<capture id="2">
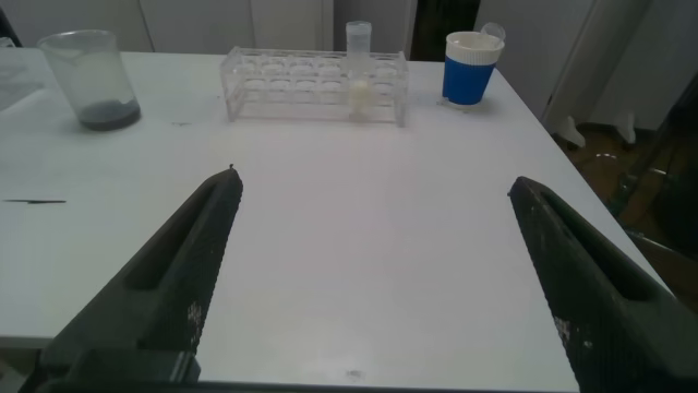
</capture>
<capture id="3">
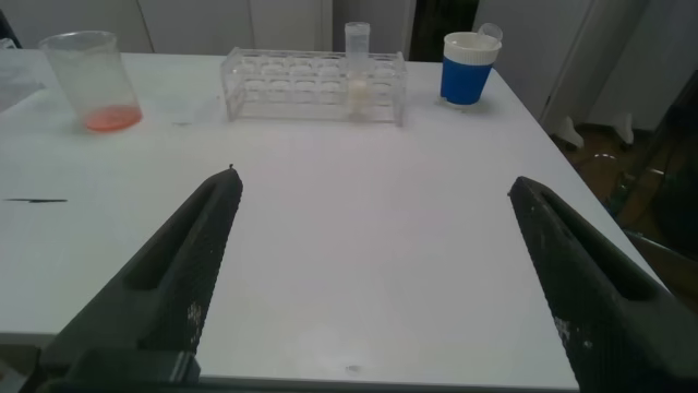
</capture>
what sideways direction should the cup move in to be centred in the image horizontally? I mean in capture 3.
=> right
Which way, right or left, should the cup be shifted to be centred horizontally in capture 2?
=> left
